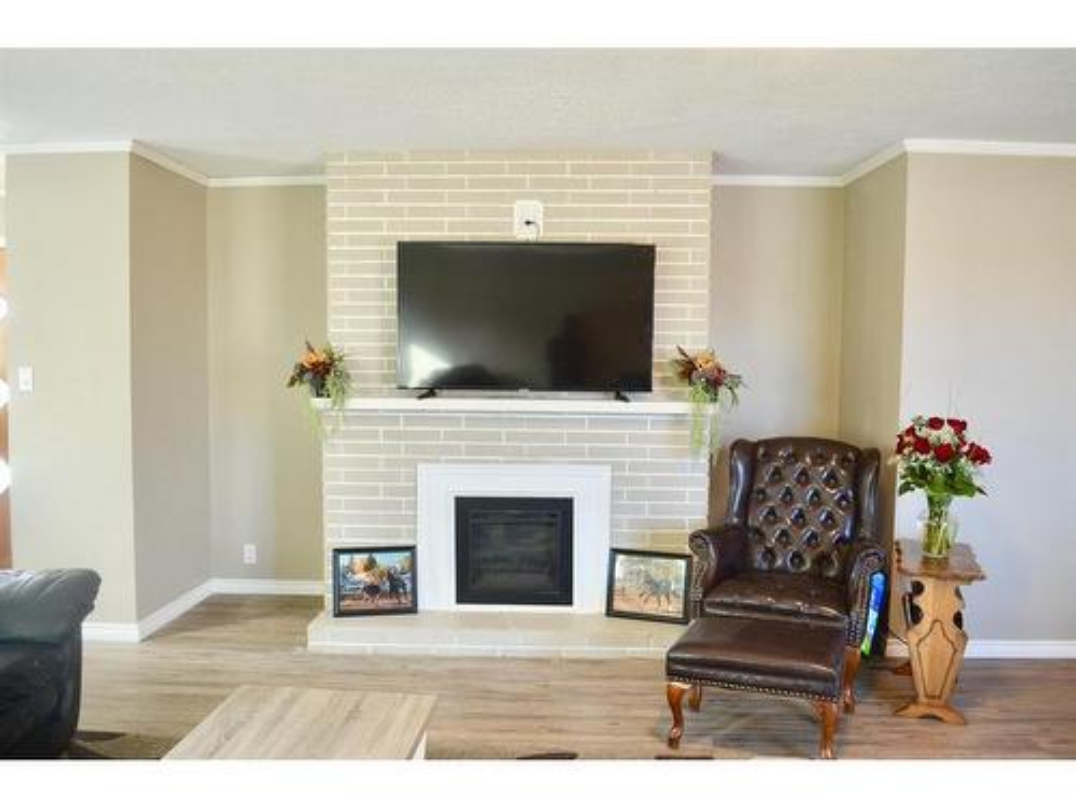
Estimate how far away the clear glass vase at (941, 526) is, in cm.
324.0
